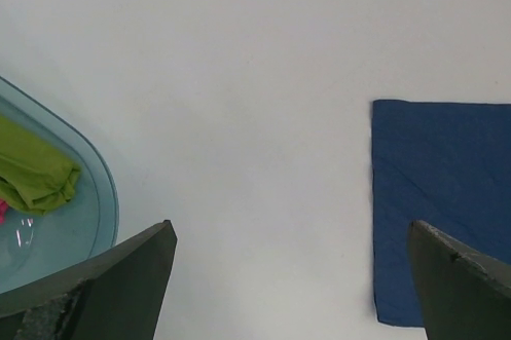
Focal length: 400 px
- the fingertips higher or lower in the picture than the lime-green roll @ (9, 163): lower
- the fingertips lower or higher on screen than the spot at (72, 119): lower
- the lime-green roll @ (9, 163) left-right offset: 0.225 m to the left
